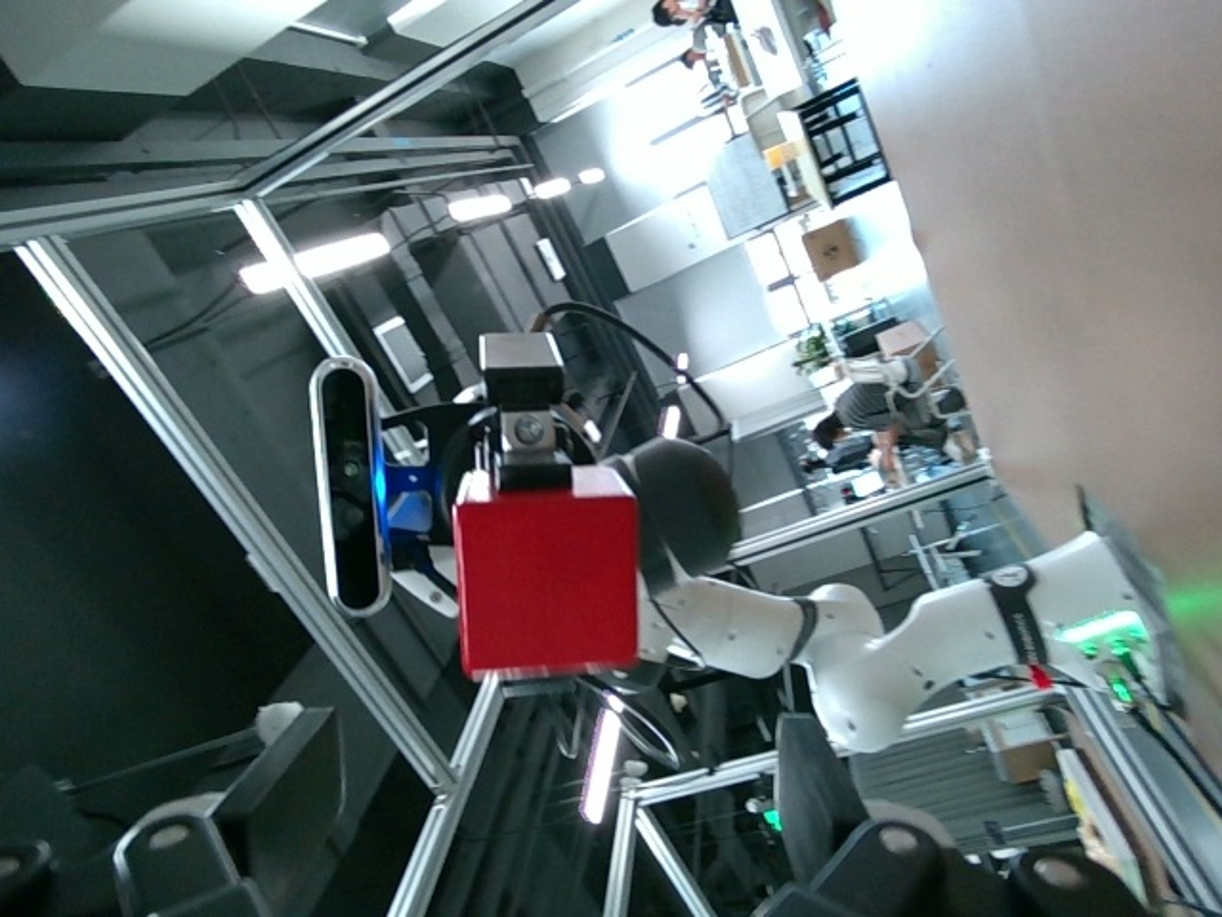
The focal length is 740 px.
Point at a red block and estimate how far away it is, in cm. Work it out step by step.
Location: (545, 554)
Edges: (544, 489), (553, 672)
Span in pixels = √((553 - 544)² + (672 - 489)²) = 183 px
Actual span ≈ 5.0 cm
Depth = focal length × actual span / span in pixels = 740 × 5.0 / 183 = 20.2 cm
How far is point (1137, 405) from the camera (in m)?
0.636
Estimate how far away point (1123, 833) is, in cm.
138.6
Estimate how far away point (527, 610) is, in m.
0.198
